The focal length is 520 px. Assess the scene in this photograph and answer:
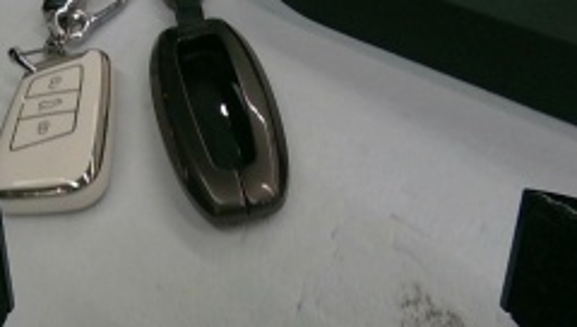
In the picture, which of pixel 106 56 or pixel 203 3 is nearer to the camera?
pixel 106 56

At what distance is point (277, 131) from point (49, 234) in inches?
3.23

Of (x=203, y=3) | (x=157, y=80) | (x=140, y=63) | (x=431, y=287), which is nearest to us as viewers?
(x=431, y=287)

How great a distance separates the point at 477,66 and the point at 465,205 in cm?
5.4

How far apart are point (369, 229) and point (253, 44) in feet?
0.306

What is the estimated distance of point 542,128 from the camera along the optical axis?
0.638 ft

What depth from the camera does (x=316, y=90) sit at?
0.203 m

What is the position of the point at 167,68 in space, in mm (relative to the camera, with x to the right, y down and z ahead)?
(-44, -34, 185)

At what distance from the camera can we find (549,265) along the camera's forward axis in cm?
8.8

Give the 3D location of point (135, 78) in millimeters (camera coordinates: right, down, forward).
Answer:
(-61, -34, 204)

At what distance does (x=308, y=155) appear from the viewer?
184mm

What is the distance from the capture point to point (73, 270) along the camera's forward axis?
0.503 feet

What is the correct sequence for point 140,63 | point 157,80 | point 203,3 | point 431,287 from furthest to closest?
point 203,3, point 140,63, point 157,80, point 431,287

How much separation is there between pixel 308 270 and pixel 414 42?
0.098m

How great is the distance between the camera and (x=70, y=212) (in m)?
0.165

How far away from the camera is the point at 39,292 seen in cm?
14.8

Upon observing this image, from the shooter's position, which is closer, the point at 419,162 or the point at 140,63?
the point at 419,162

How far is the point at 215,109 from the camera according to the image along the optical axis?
0.589 ft

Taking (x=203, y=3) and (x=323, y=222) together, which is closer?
(x=323, y=222)

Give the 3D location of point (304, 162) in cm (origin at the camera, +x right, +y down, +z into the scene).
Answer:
(0.5, 0.0, 18.2)

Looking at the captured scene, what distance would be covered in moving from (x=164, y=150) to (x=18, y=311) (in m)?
0.073

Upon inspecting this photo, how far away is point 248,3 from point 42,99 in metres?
0.100

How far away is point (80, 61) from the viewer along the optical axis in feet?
0.623
